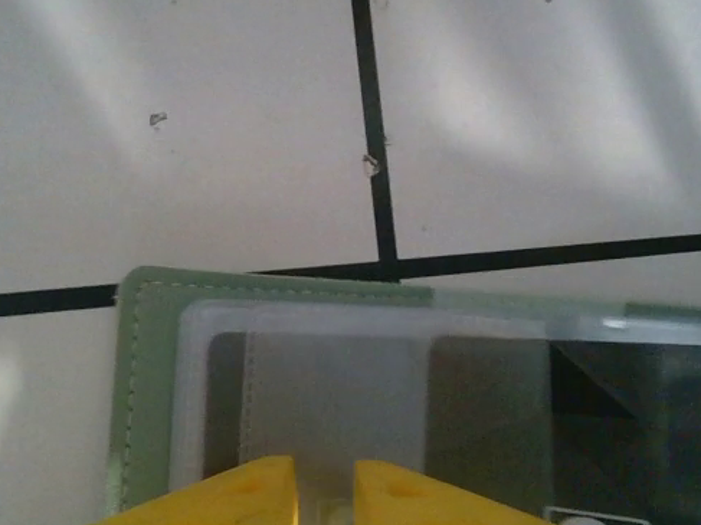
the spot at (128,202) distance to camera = 9.9 centimetres
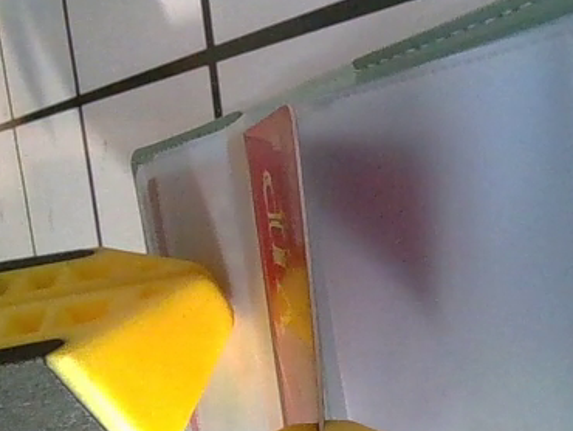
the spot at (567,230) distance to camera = 8.6 centimetres
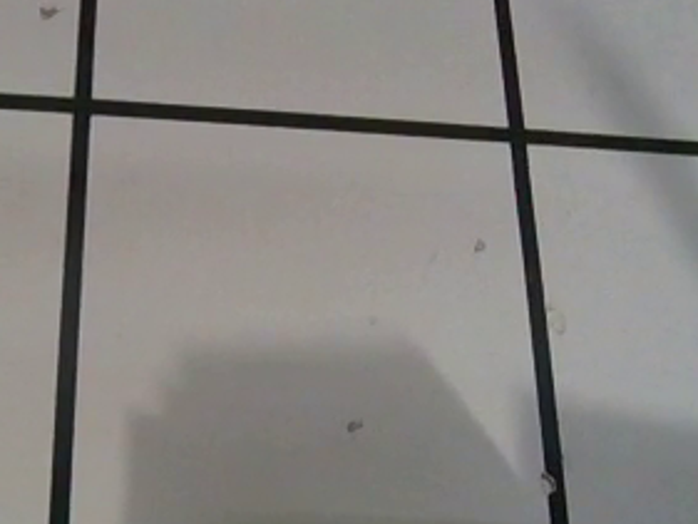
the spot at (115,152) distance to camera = 20.8 centimetres
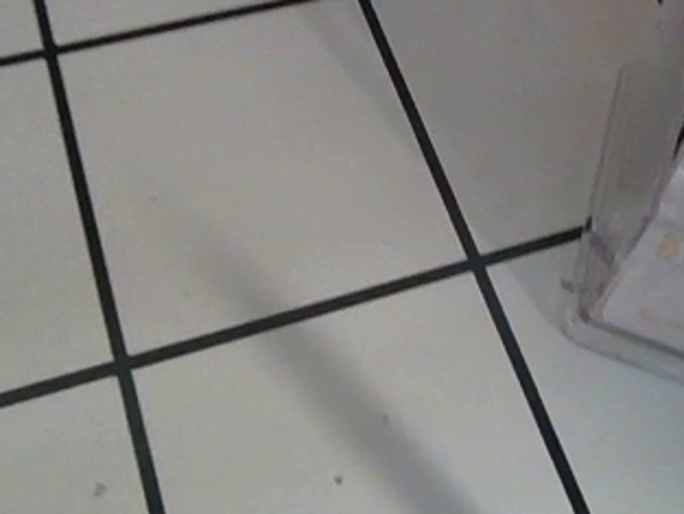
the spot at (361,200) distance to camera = 24.8 centimetres
